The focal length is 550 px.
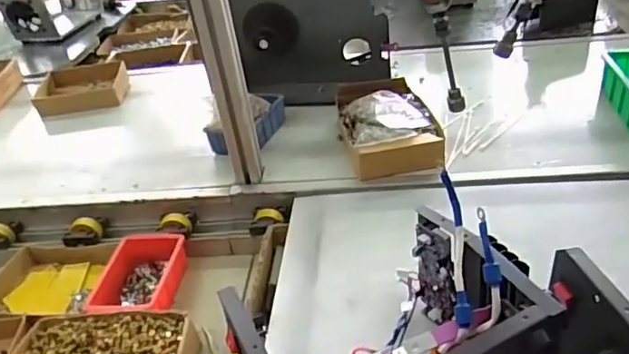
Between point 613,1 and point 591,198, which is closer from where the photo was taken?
point 591,198

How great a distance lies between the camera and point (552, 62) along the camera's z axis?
1308mm

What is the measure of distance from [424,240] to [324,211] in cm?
27.1

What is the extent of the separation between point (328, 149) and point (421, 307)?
39.6 cm

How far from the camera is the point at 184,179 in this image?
0.915 metres

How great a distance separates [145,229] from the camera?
89.6 cm

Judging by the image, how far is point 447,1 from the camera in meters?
0.648

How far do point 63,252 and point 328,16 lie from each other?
2.065 ft

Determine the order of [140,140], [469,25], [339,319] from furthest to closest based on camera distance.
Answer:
[469,25] → [140,140] → [339,319]

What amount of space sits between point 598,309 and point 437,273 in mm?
161

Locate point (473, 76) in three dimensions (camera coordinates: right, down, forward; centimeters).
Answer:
(37.9, -23.9, 127.9)

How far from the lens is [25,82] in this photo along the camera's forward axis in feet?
4.476

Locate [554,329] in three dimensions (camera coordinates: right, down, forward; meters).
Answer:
(0.190, 0.121, 0.421)

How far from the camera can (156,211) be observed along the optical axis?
0.882 meters

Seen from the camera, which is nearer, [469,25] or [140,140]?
[140,140]

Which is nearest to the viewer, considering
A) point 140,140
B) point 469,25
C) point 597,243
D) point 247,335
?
point 247,335

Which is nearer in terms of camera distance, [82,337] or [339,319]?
[339,319]

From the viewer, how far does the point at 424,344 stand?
441 millimetres

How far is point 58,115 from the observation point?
1.172 meters

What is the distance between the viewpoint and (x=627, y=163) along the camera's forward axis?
0.851 metres

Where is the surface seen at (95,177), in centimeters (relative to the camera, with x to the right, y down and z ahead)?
(-37.0, 0.1, 96.0)

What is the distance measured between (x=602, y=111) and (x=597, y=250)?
339 millimetres

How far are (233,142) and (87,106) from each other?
0.499 m
